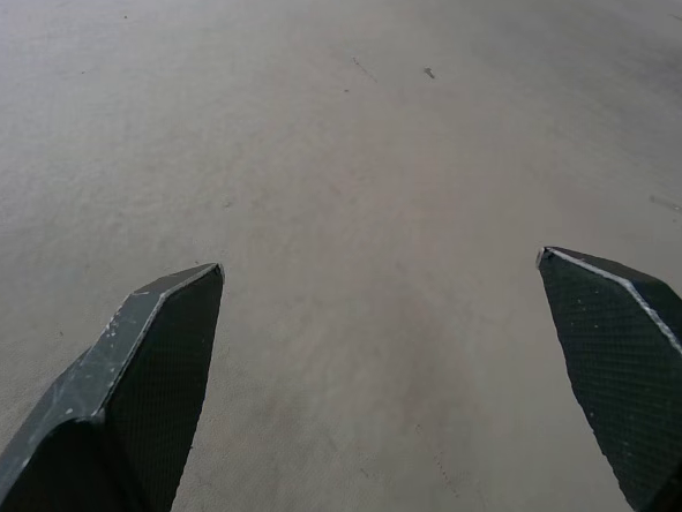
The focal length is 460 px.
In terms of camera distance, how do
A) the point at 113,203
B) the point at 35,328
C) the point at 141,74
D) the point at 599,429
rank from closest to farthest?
the point at 599,429
the point at 35,328
the point at 113,203
the point at 141,74

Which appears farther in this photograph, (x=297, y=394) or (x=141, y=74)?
(x=141, y=74)

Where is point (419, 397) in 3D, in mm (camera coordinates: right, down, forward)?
(22, 39, 127)

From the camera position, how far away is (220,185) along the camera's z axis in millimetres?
154

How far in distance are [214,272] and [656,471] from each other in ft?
0.269

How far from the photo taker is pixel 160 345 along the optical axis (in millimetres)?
70

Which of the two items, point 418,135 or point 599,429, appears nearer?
point 599,429

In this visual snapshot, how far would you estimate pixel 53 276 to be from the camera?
12.3 cm

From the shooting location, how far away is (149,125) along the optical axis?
0.161 metres

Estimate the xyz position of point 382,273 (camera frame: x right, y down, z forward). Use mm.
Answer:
(13, 6, 148)

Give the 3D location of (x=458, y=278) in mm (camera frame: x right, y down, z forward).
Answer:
(40, 8, 154)

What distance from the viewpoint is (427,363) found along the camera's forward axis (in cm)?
13.3

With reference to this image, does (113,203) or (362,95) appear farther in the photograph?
(362,95)

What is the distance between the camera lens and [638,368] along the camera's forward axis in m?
0.068

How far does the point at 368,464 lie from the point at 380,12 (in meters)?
0.230

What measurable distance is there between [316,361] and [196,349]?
1.84 inches

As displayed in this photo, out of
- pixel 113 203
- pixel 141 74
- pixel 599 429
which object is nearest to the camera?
pixel 599 429

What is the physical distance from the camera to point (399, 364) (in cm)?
13.1

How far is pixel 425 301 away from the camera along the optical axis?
0.146 meters

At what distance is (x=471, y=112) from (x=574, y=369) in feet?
0.509

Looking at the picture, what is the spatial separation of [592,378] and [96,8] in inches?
8.90

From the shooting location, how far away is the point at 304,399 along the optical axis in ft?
0.391

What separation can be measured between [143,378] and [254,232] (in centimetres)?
8.5
